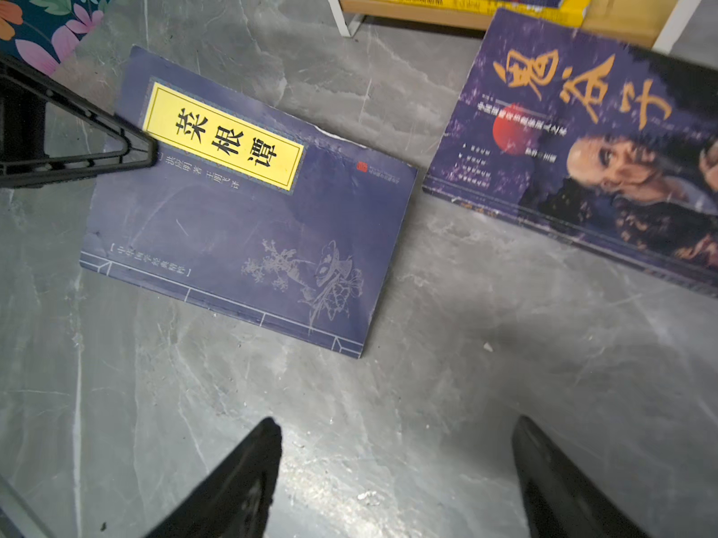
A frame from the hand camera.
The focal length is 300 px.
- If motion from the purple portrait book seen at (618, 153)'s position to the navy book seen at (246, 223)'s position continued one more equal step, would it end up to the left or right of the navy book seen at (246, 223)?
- left
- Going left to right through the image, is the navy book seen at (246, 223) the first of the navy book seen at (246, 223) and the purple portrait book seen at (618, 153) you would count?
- yes
